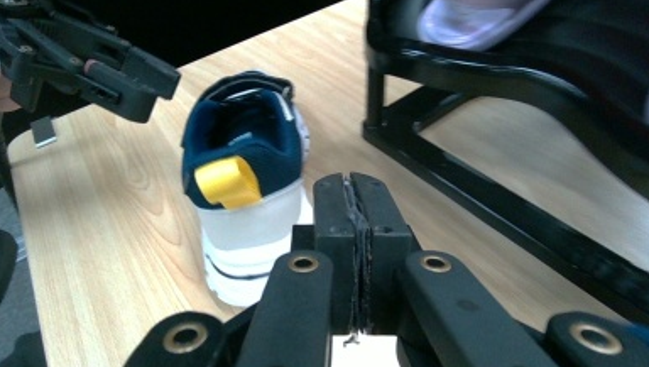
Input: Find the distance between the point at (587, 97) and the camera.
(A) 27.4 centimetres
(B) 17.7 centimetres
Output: (B)
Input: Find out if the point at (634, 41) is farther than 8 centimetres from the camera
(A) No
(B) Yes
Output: (B)
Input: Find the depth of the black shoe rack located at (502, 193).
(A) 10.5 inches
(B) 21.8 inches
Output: (A)
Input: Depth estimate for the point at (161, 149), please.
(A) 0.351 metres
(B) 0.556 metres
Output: (A)
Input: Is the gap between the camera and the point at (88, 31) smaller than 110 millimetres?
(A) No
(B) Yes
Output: (A)
